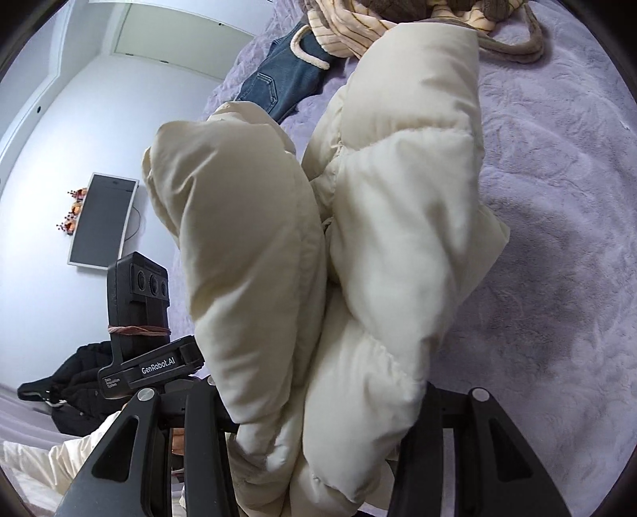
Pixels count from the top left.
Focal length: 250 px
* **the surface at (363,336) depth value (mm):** 65
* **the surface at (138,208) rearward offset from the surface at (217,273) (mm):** 1442
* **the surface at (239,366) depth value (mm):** 63
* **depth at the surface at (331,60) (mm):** 324
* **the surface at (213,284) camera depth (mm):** 61
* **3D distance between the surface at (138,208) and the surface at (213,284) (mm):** 2018
